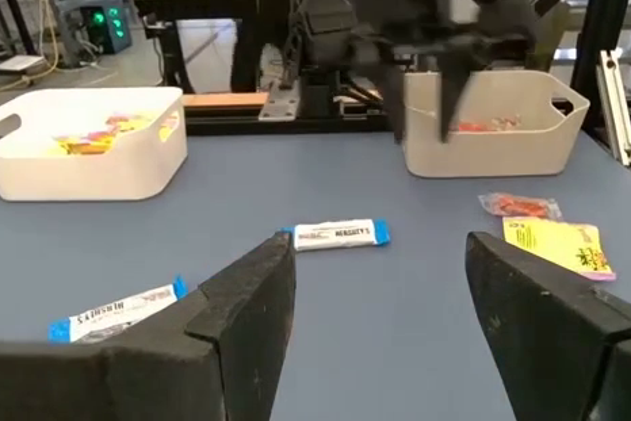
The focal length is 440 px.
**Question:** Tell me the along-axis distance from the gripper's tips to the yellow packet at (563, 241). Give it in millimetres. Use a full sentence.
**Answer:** The along-axis distance from the fingertips to the yellow packet at (563, 241) works out to 229 mm.

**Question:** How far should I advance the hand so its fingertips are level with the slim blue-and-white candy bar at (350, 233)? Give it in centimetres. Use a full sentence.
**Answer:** The slim blue-and-white candy bar at (350, 233) lies ahead of the gripper tips, along the gripper axis, by 25.4 cm.

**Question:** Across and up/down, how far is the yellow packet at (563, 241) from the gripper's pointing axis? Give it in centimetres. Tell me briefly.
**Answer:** Go 17.2 cm right and 11.4 cm down.

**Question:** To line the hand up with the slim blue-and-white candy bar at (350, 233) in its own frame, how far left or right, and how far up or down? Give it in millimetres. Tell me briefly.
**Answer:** It's 5 mm left and 119 mm down.

